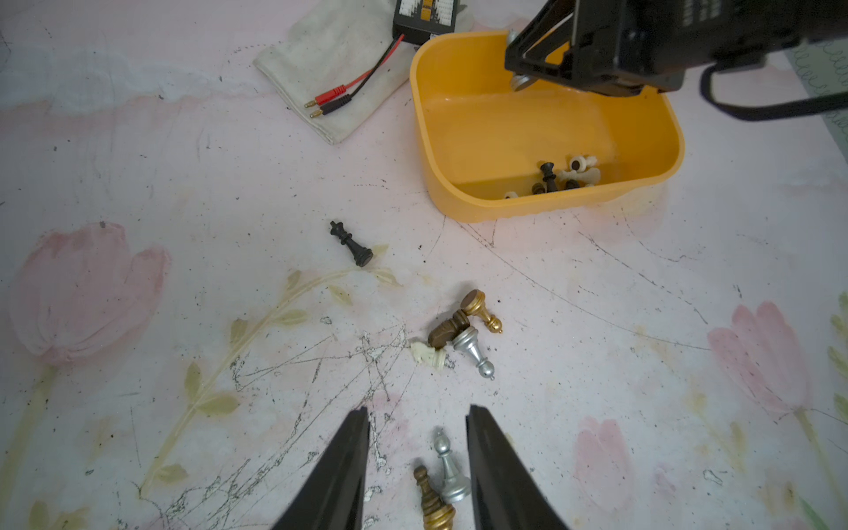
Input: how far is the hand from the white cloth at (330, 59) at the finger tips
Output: About 0.339 m
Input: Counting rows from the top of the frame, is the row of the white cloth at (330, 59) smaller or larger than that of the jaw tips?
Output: Smaller
